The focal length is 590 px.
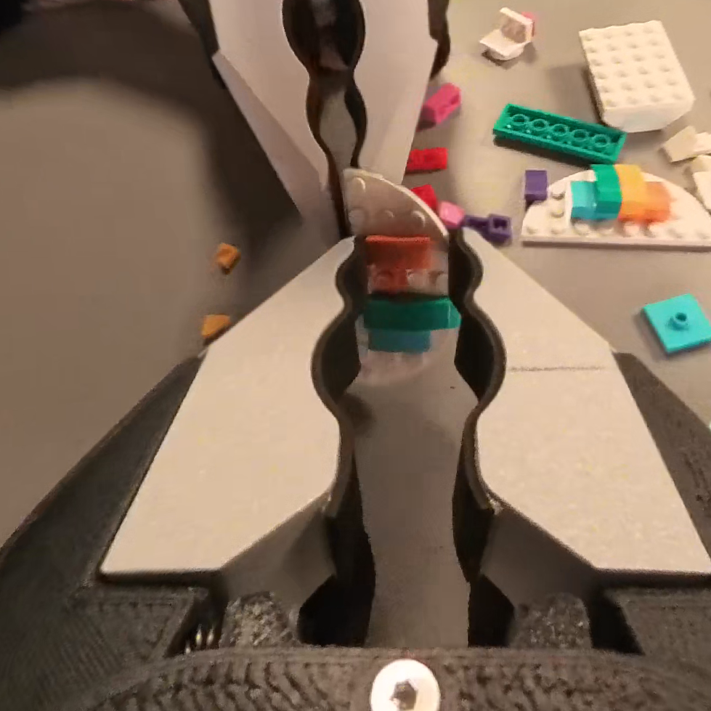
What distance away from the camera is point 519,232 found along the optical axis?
0.652 ft

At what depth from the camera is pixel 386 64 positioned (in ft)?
0.494

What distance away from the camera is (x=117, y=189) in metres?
0.243

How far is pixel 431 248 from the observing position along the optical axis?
147mm

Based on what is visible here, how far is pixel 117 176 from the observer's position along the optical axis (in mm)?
247

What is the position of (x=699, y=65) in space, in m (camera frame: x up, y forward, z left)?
(0.120, 0.216, -0.142)

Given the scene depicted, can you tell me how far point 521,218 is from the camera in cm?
20.1

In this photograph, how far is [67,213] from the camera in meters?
0.242

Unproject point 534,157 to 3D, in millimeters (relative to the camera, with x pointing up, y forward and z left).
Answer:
(77, 211, -69)

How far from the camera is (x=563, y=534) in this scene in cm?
6.8

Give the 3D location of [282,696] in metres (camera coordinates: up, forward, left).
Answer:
(-0.029, 0.055, 0.006)

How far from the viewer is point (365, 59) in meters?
0.151
